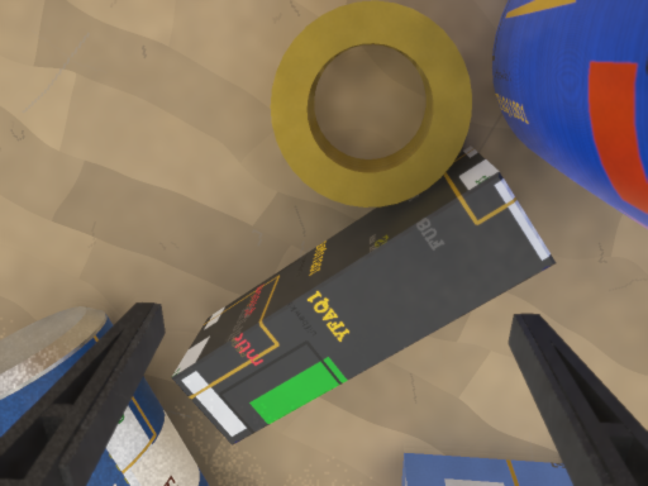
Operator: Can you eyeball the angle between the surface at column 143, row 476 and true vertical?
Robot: 26°
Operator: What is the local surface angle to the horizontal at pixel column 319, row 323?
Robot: 0°
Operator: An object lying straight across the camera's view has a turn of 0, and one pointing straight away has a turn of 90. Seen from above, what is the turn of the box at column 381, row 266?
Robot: 36°
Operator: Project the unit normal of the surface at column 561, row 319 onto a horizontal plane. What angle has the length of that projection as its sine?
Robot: 0°
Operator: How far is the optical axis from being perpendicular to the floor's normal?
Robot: 70°
